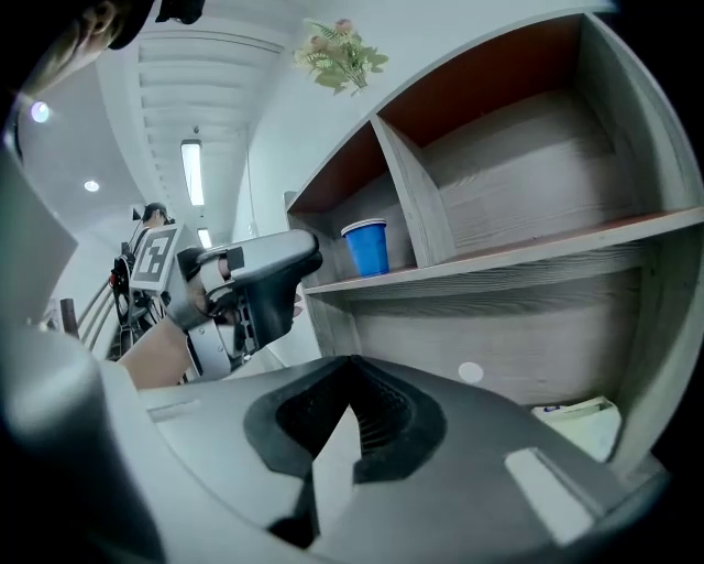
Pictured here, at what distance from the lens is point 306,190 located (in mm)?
311

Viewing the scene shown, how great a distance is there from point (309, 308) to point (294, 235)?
0.301 m

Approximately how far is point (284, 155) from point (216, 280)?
31.43 inches

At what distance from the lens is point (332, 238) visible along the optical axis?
46.7cm

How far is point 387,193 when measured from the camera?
31.9cm

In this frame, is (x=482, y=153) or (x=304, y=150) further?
(x=304, y=150)

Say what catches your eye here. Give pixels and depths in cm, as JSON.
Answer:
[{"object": "cup", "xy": [366, 246], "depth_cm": 24.3}]

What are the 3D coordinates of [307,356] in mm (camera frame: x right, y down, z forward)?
(-255, 433, 865)

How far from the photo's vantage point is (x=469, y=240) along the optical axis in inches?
9.06

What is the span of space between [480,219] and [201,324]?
0.361m

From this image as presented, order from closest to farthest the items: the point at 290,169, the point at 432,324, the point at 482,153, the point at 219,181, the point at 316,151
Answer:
the point at 482,153 → the point at 432,324 → the point at 316,151 → the point at 290,169 → the point at 219,181

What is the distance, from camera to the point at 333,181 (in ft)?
1.003

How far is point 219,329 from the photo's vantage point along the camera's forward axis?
0.117m

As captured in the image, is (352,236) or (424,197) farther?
(352,236)

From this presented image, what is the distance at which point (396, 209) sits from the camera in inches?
12.39

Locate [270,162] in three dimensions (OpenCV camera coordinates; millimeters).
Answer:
(-479, -674, 787)

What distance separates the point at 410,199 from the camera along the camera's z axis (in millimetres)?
165

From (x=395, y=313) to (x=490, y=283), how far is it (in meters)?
0.202
